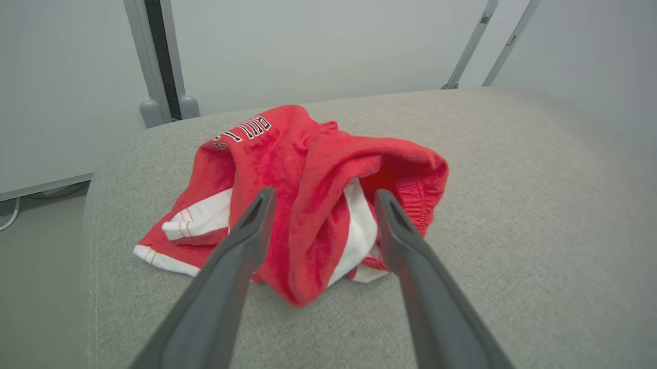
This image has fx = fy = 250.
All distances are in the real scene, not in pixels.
| d(the spot at pixel column 178, row 192, the spot at pixel column 50, row 108) | 47.3 centimetres |
| the spot at pixel column 450, row 333 to the spot at pixel column 531, row 259 straight line | 25.4 centimetres |
| depth to the spot at pixel column 123, row 22 | 43.6 centimetres |
| camera range gap the spot at pixel column 538, row 43 over the spot at pixel column 178, row 192 | 59.9 centimetres |
| 3D dist the spot at pixel column 123, row 22 to the spot at pixel column 256, row 336 | 57.7 centimetres |
| the spot at pixel column 256, row 336 z-depth | 15.8 centimetres |
